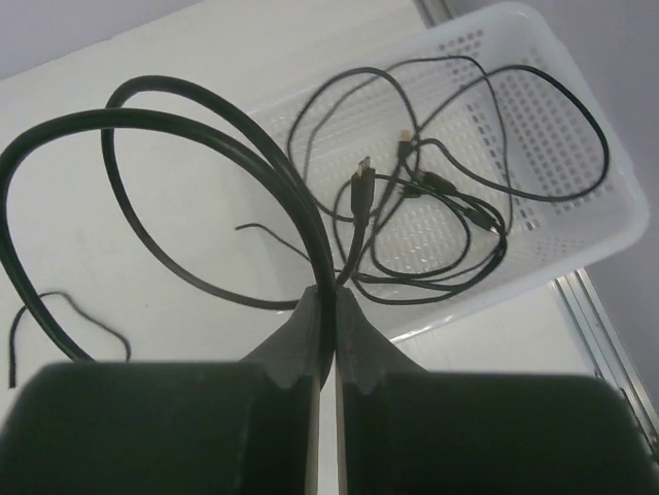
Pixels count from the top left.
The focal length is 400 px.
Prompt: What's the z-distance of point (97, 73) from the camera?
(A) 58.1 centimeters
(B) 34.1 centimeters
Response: A

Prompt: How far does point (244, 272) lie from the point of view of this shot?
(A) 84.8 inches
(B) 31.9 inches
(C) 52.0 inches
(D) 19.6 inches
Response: D

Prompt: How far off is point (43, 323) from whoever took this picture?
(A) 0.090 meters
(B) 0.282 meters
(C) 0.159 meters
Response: C

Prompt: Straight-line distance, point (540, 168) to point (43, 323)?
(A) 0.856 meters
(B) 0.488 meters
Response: B

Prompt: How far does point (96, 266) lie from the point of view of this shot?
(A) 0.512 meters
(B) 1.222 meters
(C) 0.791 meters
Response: A

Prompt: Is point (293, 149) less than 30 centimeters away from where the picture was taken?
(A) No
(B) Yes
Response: A

